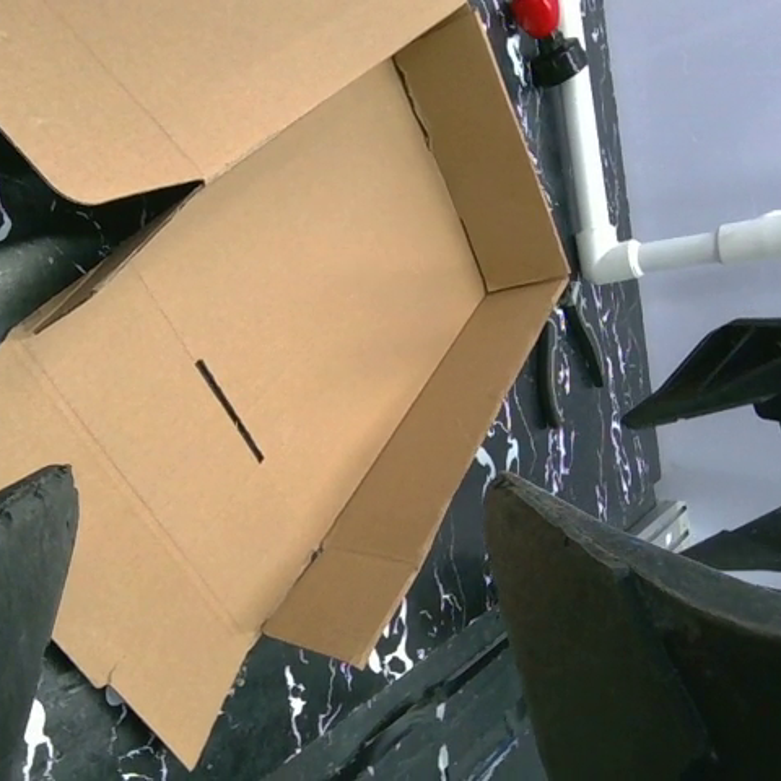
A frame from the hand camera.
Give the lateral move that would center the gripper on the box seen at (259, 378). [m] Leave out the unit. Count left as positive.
+0.012
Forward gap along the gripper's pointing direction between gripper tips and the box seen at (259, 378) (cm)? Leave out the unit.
14.4
